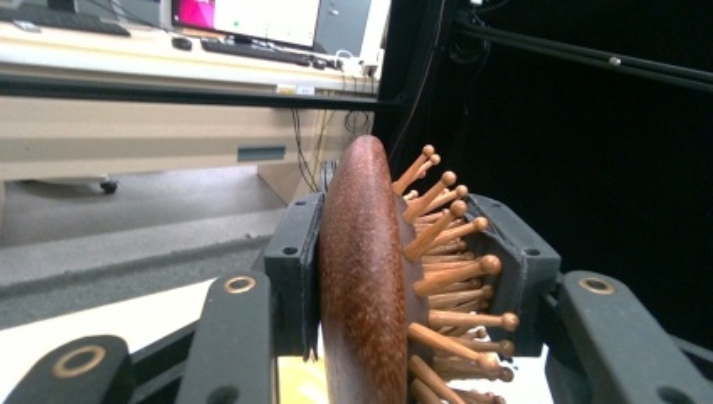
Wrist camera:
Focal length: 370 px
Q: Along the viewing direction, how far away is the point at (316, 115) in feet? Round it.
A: 5ft
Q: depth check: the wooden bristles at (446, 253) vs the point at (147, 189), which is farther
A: the point at (147, 189)
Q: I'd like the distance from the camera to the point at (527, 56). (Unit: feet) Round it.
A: 4ft
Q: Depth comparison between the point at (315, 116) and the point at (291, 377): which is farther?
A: the point at (315, 116)
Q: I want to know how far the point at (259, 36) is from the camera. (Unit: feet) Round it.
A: 5ft
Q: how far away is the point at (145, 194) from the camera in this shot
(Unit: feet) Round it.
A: 6ft
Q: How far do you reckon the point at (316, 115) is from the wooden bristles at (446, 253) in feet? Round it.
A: 5ft
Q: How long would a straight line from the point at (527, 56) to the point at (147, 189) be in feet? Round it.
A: 6ft
